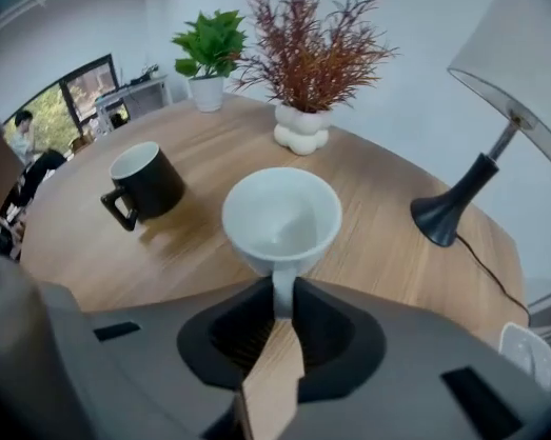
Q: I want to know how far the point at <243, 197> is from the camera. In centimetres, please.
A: 12.5
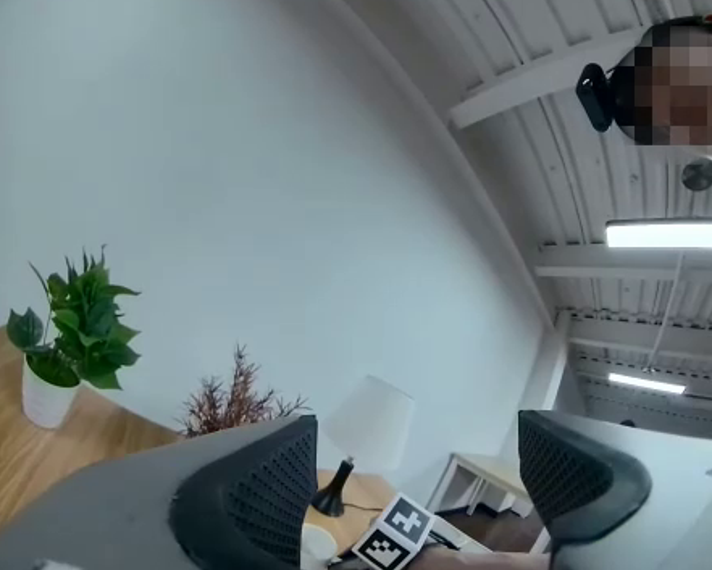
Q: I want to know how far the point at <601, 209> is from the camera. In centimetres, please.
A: 124.0
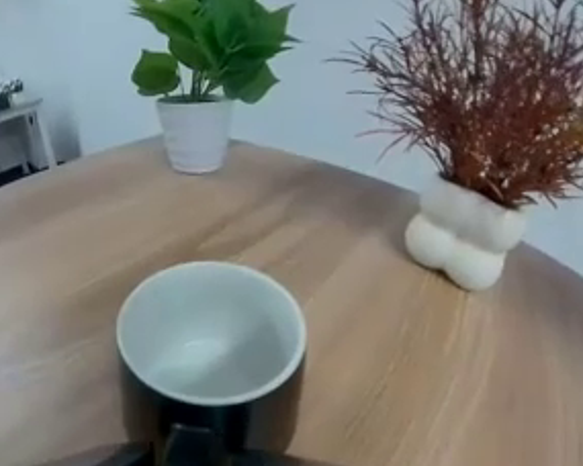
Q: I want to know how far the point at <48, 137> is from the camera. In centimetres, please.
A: 200.0
